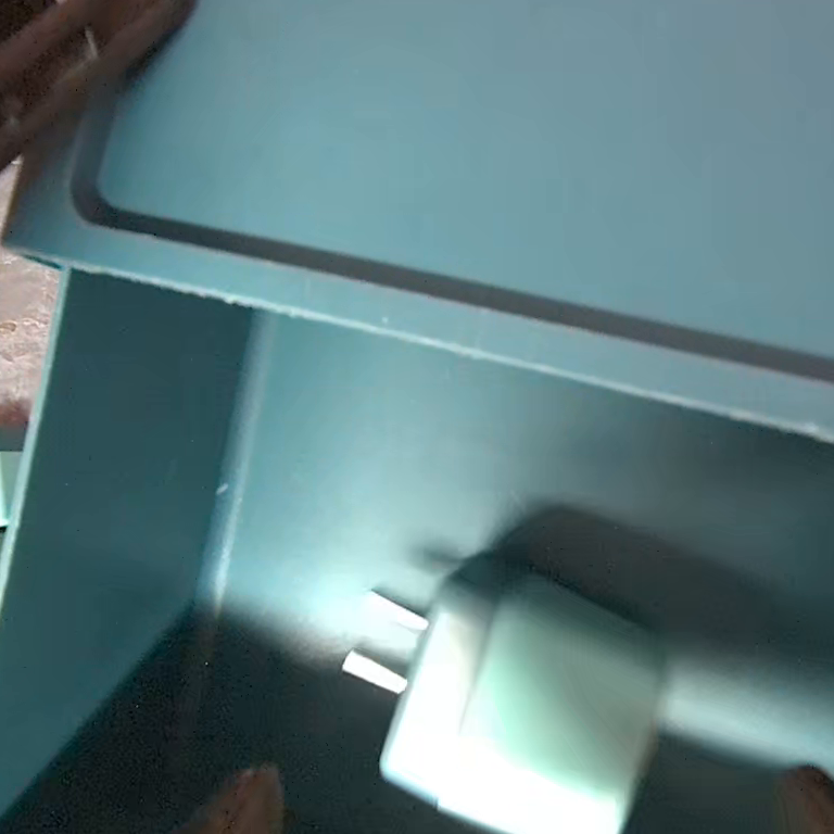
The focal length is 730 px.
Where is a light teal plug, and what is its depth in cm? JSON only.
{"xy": [525, 709], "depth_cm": 13.4}
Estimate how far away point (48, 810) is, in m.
0.138
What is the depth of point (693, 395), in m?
0.089
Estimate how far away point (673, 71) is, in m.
0.097
